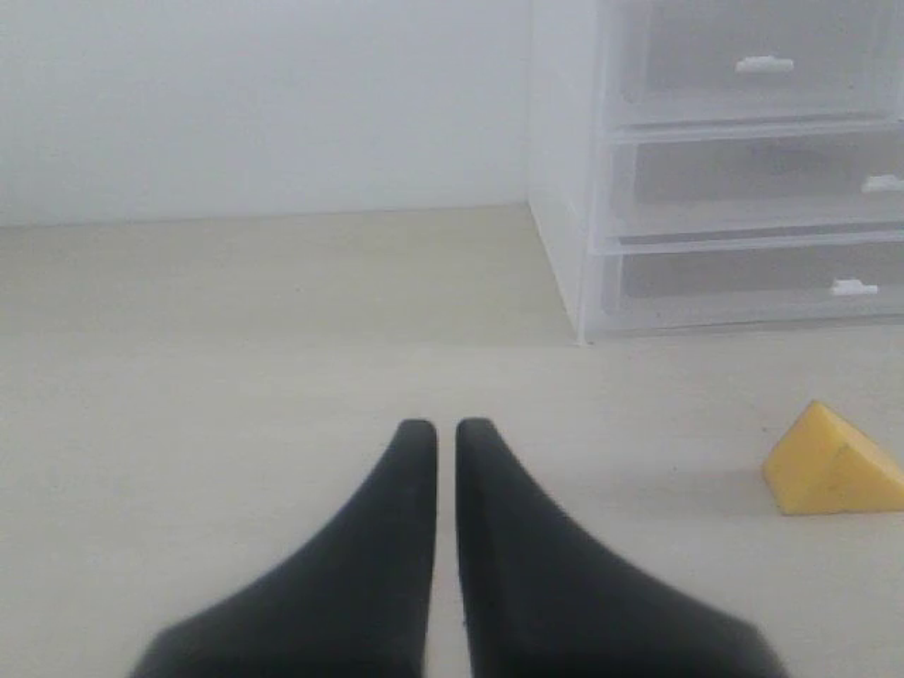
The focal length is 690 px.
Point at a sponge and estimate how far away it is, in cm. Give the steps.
Location: (834, 464)
Edge pixels: (809, 514), (870, 440)
Apparent size = √((870 - 809)² + (514 - 440)²) = 96 px
True size ≈ 4.6 cm
Distance = focal length · true size / apparent size = 690 · 4.6 / 96 = 33.1 cm
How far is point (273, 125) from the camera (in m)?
0.64
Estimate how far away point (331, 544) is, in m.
0.08
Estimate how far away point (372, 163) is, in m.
0.66
